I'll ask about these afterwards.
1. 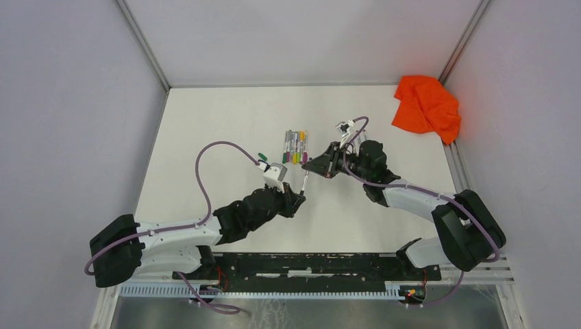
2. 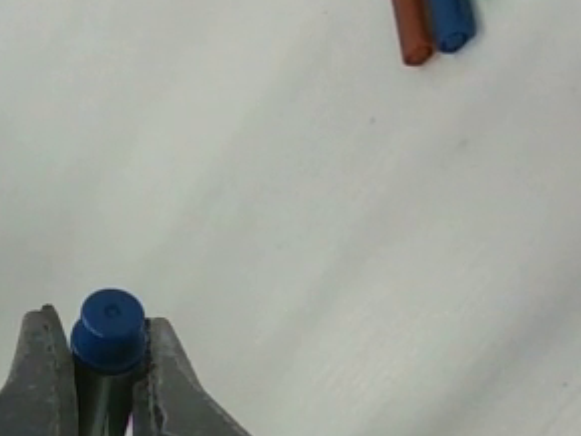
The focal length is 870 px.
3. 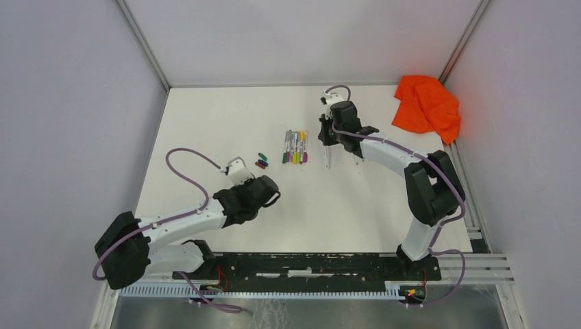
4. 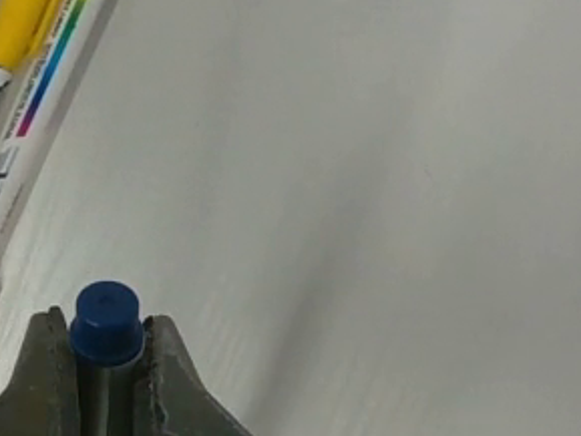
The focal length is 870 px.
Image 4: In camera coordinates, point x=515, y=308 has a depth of 0.243 metres.
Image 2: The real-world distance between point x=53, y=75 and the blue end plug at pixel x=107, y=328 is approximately 0.440 metres.
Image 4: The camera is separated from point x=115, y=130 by 0.240 metres.
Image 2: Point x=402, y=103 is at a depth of 0.350 metres.
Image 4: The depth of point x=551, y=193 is 0.244 metres.
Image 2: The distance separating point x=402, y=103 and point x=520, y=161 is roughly 0.057 metres.
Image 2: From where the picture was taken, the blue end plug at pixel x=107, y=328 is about 0.121 metres away.
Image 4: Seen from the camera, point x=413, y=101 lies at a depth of 0.243 metres.
